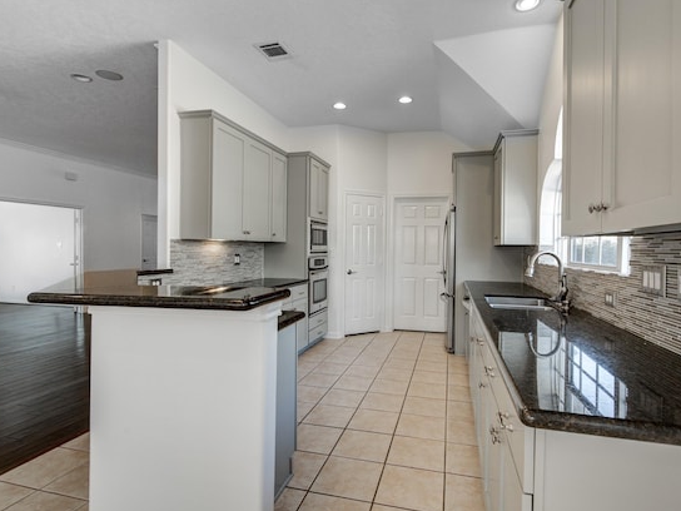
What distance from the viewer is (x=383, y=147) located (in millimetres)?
5342

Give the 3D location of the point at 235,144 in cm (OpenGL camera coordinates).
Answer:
(-96, 103, -346)

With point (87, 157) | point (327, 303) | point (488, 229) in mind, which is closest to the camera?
point (488, 229)

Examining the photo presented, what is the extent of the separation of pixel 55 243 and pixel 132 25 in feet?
20.9

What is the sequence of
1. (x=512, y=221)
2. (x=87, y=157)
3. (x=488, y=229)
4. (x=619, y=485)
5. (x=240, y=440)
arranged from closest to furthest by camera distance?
(x=619, y=485)
(x=240, y=440)
(x=512, y=221)
(x=488, y=229)
(x=87, y=157)

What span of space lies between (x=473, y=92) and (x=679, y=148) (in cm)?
279

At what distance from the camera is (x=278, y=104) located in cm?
435

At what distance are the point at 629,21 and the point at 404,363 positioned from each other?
11.3ft

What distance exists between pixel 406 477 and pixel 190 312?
1469mm

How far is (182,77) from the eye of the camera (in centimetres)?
319

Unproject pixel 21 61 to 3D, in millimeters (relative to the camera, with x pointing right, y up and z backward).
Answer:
(-2839, 1733, -3464)

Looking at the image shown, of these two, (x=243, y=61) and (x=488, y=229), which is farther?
(x=488, y=229)

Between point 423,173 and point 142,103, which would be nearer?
point 142,103

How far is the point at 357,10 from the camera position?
2.57 meters

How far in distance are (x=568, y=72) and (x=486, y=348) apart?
49.2 inches

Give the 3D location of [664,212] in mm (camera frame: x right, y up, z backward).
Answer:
(743, 99, -791)

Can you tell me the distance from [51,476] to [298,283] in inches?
99.4

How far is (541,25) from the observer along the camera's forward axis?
254cm

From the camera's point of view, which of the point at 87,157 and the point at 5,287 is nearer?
the point at 87,157

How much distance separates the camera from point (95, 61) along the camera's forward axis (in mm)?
3401

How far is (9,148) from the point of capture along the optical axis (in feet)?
18.9

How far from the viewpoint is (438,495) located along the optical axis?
72.3 inches

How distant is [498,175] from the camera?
140 inches
